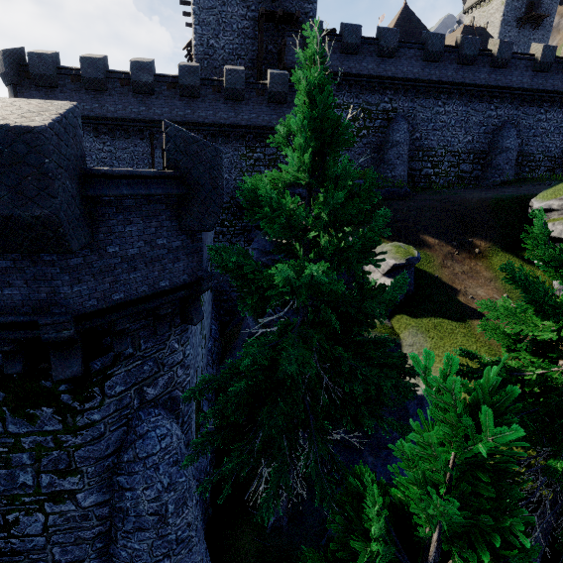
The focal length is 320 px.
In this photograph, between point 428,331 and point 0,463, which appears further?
point 428,331

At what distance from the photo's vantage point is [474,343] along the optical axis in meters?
12.8

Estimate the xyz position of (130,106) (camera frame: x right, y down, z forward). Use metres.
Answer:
(-10.23, -11.83, 20.64)

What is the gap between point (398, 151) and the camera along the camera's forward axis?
26692 millimetres

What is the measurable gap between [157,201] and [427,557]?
22.6ft

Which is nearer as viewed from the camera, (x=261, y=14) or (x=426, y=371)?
(x=426, y=371)

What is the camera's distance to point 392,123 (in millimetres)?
27005

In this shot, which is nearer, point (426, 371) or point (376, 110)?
point (426, 371)

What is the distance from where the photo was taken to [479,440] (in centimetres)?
238

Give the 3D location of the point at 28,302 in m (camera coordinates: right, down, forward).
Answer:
(-4.43, 0.37, 5.37)

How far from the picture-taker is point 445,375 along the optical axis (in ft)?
8.35

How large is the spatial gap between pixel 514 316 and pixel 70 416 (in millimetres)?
10473

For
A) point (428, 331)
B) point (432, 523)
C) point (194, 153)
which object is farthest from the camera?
point (428, 331)

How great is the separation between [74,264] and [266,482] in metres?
10.2

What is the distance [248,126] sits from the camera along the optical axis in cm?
2231

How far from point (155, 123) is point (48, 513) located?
21.8m

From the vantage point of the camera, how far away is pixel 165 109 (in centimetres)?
2107

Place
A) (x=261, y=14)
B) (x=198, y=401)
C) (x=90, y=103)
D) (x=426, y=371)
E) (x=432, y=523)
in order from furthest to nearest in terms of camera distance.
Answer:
(x=261, y=14) → (x=90, y=103) → (x=198, y=401) → (x=432, y=523) → (x=426, y=371)

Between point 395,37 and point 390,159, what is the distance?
881 cm

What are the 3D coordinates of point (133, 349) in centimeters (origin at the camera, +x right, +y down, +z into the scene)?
(-350, 159, 738)

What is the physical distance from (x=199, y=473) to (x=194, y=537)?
289cm

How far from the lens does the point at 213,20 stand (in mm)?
23991

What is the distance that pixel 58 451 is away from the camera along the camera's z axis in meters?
6.90
